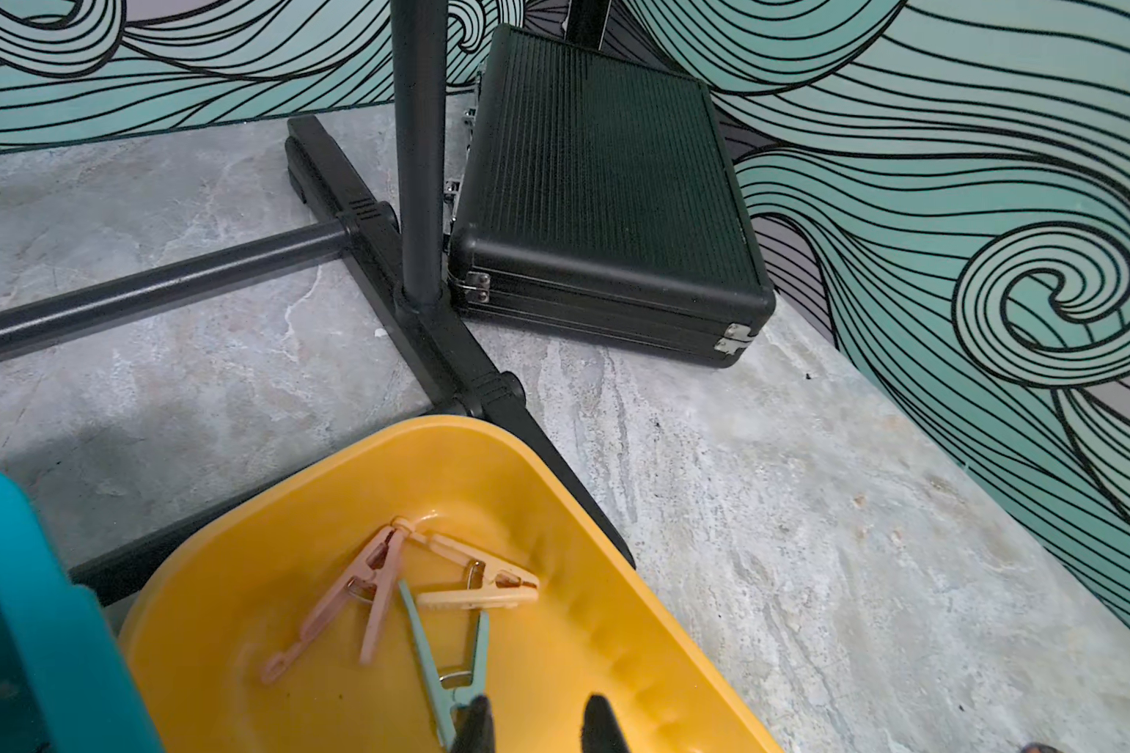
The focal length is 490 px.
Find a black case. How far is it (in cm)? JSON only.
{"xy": [603, 244], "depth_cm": 30.7}
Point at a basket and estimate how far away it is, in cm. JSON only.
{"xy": [2, 748], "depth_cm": 18.3}
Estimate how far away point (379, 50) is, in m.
0.479
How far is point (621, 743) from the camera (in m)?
0.079
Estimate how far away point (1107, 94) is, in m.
0.284
